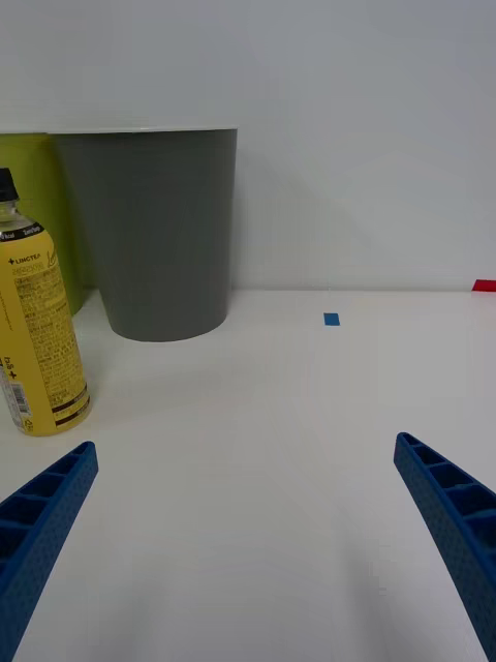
width of the gray bin? Tell me briefly.
0.171 m, roughly.
distance camera the bottle
Tell me briefly.
0.296 m, roughly.
